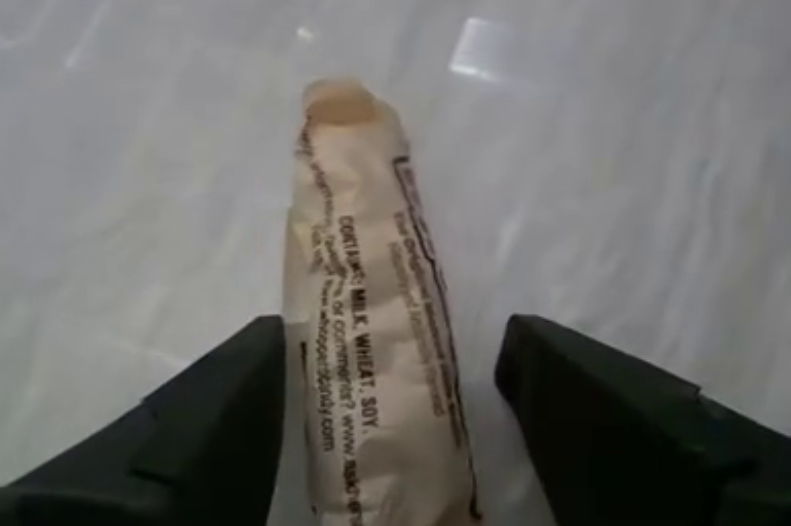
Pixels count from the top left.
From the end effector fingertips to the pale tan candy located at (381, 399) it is 27 millimetres.
